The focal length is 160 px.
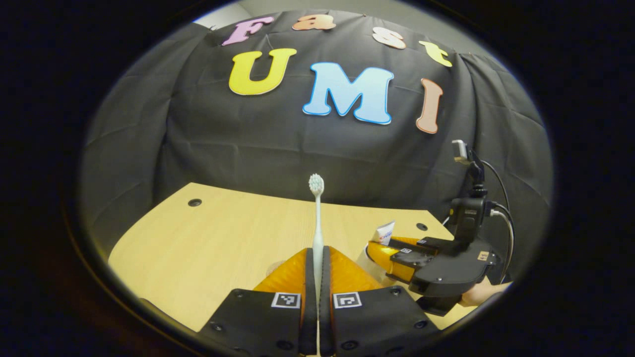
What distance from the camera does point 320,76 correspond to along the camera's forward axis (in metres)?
0.594

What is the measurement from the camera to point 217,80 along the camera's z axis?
1.823 ft

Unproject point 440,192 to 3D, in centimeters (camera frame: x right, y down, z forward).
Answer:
(73.2, 6.3, 73.9)

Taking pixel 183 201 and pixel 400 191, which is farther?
pixel 400 191

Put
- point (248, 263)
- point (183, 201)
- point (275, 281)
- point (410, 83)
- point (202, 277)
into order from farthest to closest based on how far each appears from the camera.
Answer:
point (410, 83) → point (183, 201) → point (248, 263) → point (202, 277) → point (275, 281)

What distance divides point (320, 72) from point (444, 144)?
0.769m

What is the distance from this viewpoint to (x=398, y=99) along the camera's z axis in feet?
2.065

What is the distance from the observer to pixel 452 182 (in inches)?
28.36

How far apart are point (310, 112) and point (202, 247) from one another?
28.59 inches

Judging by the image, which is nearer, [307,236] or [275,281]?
[275,281]

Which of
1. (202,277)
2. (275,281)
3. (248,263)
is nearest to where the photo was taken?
(275,281)

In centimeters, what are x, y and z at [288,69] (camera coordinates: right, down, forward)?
(-14.1, -62.7, 57.4)

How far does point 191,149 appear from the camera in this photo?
0.684 meters

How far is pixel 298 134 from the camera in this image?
70.6 cm

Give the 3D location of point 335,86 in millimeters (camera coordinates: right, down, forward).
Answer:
(83, -517, 616)

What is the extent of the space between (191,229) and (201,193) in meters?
0.266

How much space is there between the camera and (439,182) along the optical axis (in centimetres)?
71.6

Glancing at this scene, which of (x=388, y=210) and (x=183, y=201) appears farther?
(x=388, y=210)

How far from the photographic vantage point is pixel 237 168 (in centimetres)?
74.9

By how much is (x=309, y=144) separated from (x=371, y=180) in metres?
0.384

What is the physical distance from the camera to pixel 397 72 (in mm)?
565

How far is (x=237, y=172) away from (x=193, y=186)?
0.836ft

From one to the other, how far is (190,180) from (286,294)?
103.7 centimetres
